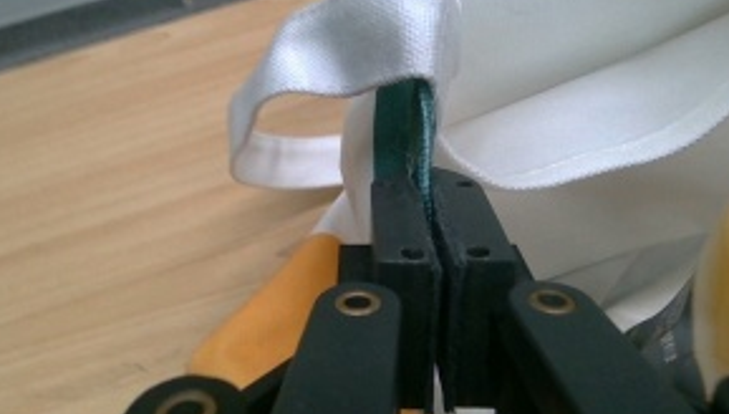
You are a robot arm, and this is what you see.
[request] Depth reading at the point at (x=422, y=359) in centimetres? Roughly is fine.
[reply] I'd say 8 centimetres.
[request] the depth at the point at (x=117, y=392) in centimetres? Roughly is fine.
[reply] The depth is 21 centimetres.
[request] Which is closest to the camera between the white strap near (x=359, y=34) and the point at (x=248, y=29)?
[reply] The white strap near (x=359, y=34).
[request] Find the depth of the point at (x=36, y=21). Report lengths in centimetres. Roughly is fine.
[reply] It's about 126 centimetres away.
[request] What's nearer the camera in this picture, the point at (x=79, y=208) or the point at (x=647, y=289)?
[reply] That would be the point at (x=647, y=289).
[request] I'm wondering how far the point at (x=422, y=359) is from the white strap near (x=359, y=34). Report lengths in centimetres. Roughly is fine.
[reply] Roughly 6 centimetres in a straight line.
